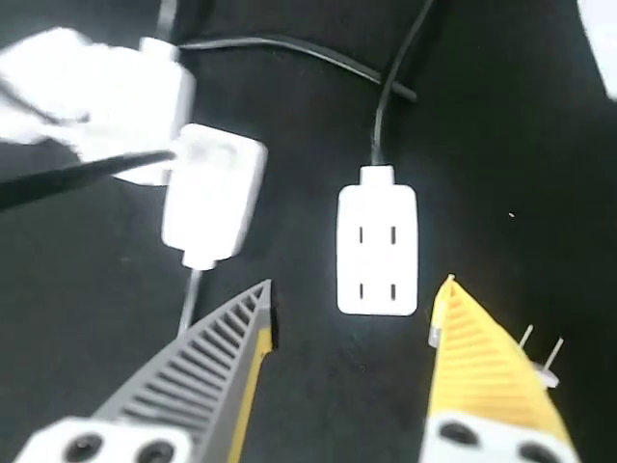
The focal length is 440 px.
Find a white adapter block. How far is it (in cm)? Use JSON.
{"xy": [378, 211], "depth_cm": 16.1}
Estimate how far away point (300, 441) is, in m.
0.190
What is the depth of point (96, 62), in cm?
17.2
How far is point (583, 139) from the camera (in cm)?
17.1
